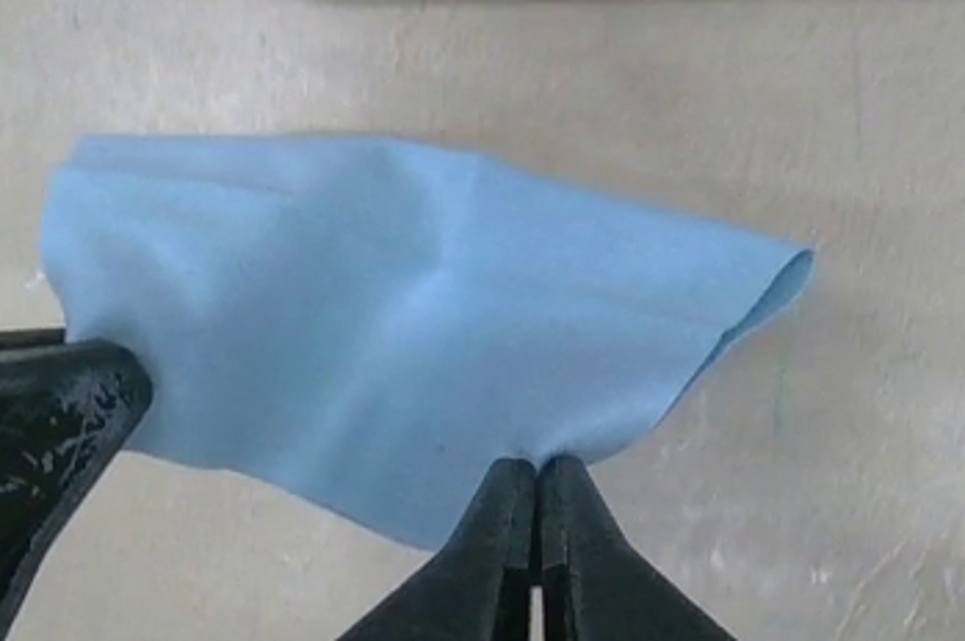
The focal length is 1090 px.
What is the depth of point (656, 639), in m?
0.086
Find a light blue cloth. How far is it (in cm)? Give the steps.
Position in the image: (366, 321)
Edges: (45, 234), (665, 412)
Apparent size = sqrt((665 - 45)^2 + (412 - 234)^2) = 645 px
True size ≈ 9.6 cm
Distance from the camera = focal length * true size / apparent size = 1090 * 9.6 / 645 = 16.2 cm
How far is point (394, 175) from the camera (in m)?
0.176
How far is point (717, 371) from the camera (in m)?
0.218
